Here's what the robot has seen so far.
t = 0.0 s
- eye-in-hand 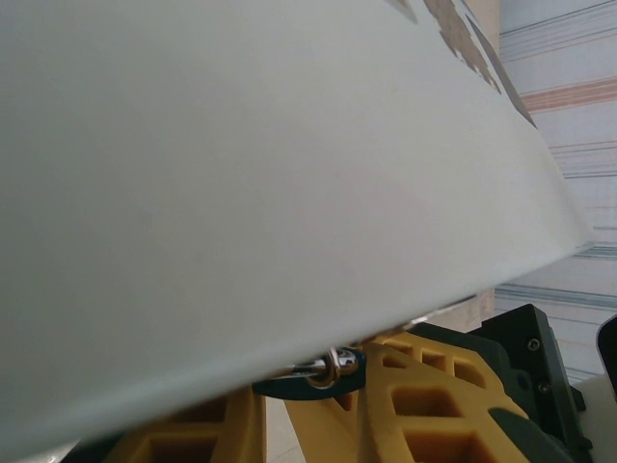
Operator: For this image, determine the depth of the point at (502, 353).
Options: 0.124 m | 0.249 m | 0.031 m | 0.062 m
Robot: 0.124 m
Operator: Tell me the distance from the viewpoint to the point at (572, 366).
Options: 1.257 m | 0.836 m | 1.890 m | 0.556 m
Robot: 0.556 m
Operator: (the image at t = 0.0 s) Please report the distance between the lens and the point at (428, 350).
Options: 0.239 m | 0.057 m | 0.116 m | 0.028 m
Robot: 0.116 m
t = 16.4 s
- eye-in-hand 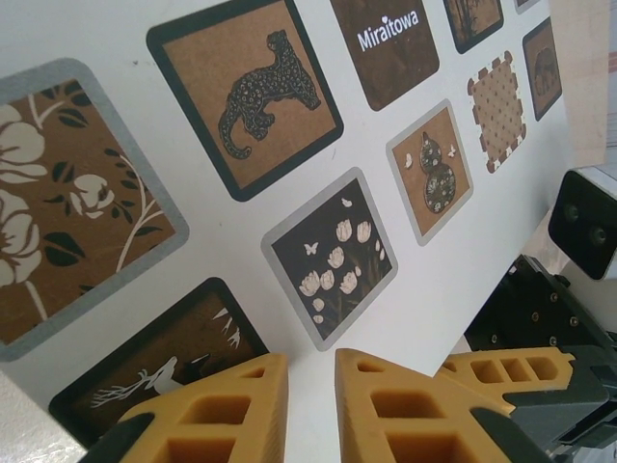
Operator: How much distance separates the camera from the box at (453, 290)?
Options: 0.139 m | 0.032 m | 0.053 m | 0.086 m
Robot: 0.139 m
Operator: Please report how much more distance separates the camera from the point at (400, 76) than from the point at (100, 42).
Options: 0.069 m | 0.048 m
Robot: 0.048 m
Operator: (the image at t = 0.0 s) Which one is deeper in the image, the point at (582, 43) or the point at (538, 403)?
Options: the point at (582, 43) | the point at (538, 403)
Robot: the point at (582, 43)
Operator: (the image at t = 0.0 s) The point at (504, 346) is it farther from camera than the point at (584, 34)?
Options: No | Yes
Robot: No
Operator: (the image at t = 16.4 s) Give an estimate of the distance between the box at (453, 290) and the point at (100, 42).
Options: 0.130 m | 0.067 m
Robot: 0.130 m
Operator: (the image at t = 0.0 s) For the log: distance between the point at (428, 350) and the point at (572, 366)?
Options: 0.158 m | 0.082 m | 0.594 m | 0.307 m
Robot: 0.594 m
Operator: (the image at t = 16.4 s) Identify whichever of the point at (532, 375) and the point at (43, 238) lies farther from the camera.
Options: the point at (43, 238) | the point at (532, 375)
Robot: the point at (532, 375)
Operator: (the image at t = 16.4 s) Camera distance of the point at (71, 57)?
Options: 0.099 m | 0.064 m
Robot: 0.064 m
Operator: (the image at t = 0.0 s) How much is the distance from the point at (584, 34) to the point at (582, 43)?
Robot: 0.012 m
